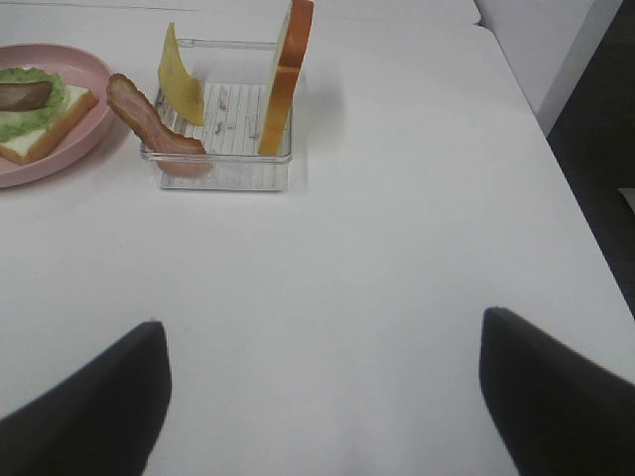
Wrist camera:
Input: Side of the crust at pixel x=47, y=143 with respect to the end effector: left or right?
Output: left
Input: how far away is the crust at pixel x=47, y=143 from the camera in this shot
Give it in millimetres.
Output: 474 mm
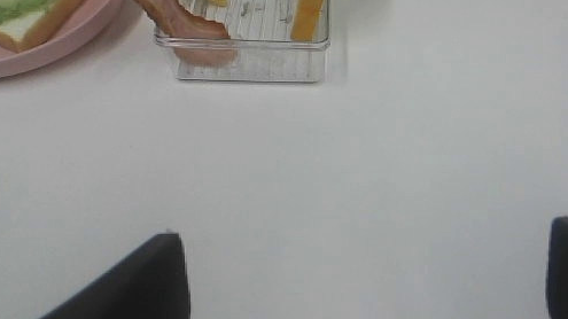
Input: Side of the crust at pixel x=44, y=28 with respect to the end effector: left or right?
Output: left
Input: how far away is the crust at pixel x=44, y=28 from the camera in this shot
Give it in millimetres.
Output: 473 mm
